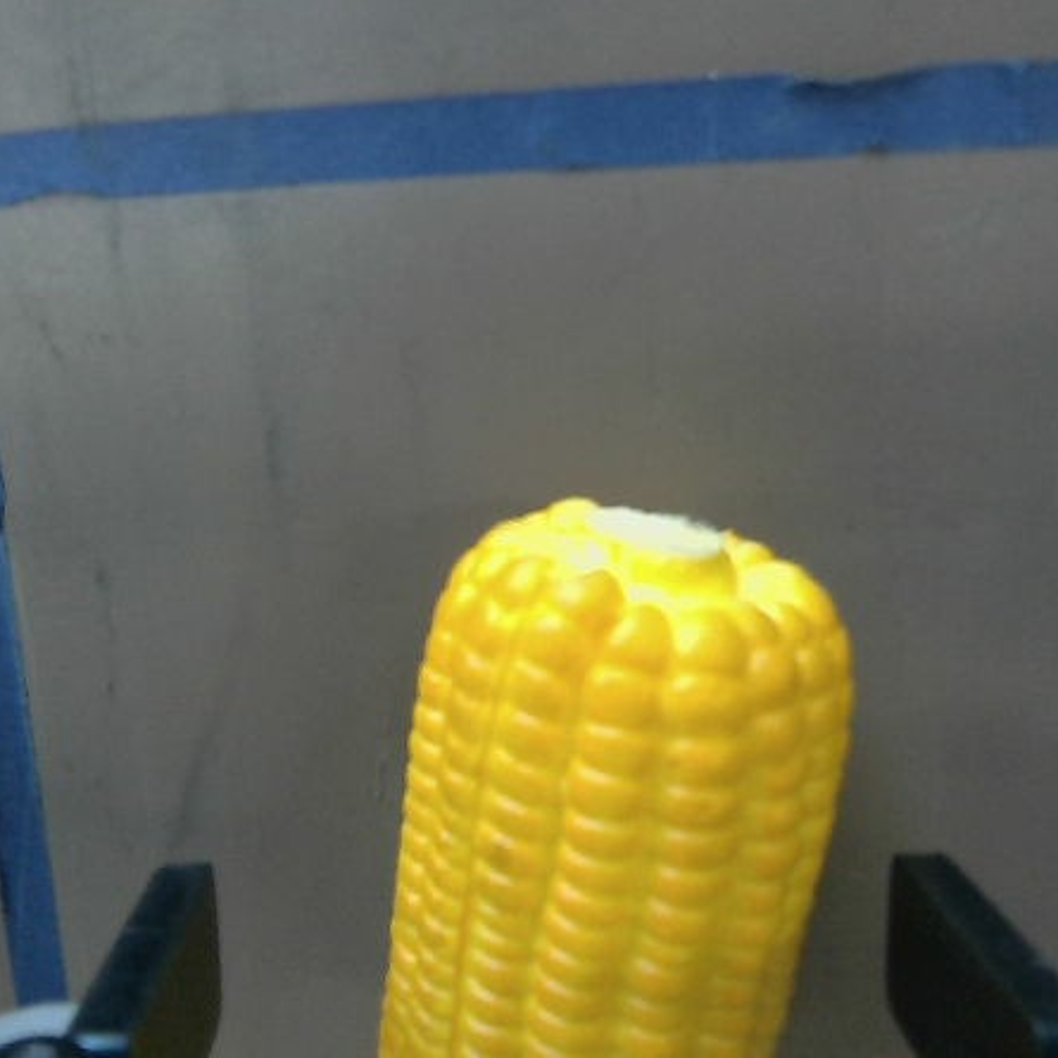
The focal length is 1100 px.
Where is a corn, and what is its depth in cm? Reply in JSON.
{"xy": [628, 738], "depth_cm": 10.8}
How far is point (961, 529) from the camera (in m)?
0.144
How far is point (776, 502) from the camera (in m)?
0.148
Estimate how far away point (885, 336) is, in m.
0.141
